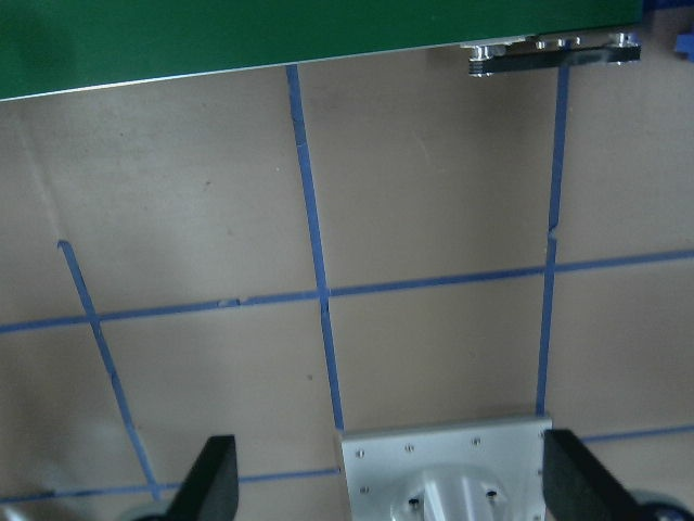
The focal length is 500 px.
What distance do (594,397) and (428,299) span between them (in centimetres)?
24.6

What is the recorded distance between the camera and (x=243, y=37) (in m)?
0.36

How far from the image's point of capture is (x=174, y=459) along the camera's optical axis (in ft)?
2.03

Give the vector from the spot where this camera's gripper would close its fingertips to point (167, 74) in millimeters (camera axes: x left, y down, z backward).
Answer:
(144, -193, -207)

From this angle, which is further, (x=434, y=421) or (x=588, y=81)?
(x=434, y=421)

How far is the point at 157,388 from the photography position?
1.881ft

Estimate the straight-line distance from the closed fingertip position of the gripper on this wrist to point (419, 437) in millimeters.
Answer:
470

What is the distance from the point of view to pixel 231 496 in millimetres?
139

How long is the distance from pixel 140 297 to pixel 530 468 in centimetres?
50.3

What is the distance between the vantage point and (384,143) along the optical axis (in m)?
0.47

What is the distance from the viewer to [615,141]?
46.9cm

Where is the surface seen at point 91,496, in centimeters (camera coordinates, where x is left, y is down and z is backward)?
(33.0, 30.2, -64.2)

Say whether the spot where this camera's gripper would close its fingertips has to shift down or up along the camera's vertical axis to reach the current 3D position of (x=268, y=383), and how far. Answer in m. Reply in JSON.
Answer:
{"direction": "down", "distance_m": 0.083}

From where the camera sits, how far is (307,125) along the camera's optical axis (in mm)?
456

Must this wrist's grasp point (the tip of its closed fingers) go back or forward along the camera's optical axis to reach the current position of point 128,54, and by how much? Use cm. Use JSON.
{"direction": "forward", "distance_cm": 20.1}

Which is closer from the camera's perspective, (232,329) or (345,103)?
(345,103)

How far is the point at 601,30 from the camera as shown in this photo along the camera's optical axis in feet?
1.20

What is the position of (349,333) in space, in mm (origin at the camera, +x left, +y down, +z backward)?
(-1, 80, -550)

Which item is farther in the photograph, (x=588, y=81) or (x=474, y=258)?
(x=474, y=258)

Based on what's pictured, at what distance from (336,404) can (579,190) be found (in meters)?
0.35

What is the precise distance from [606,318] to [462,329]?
0.16 m

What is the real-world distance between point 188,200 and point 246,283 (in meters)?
0.10

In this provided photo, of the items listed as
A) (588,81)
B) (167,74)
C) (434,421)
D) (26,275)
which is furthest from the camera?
(434,421)

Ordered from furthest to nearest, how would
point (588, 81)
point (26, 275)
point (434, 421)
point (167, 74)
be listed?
point (434, 421) → point (26, 275) → point (588, 81) → point (167, 74)

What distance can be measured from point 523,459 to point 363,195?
0.39 metres

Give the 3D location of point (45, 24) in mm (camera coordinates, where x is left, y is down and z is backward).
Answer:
(214, -166, -352)

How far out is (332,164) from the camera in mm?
472
